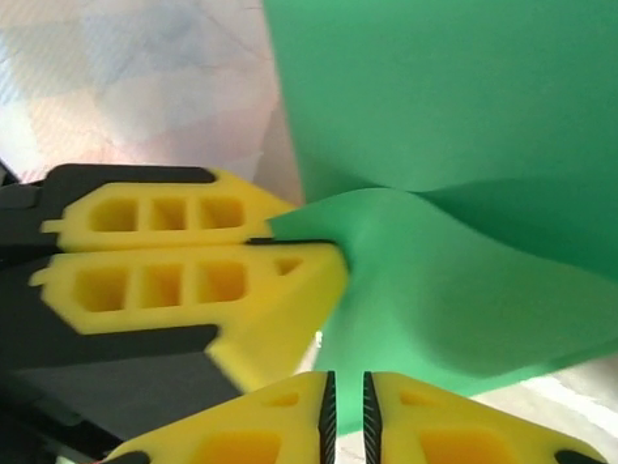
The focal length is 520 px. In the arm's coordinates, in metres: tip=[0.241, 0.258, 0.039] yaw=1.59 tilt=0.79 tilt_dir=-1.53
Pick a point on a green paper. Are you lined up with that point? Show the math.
Green paper: pixel (465, 313)
Spot straight below the gripper: (428, 333)
Offset right in the picture ≈ 0.007 m
Offset up in the picture ≈ 0.008 m
Picture right, in the arm's axes = (cos(yaw), sin(yaw)) = (cos(1.59), sin(1.59)) = (-0.019, 1.000)
Picture up, in the arm's axes = (-sin(yaw), cos(yaw)) = (-1.000, -0.019)
Move = offset right × picture right + offset up × picture up = 0.007 × (-0.019, 1.000) + 0.008 × (-1.000, -0.019) = (-0.008, 0.007) m
Target = tip + move = (0.241, 0.258) + (-0.008, 0.007) = (0.233, 0.265) m
Length of the move = √((-0.008)² + 0.007²) = 0.011 m
Lined up (within 0.02 m)? 0.011 < 0.02, so yes
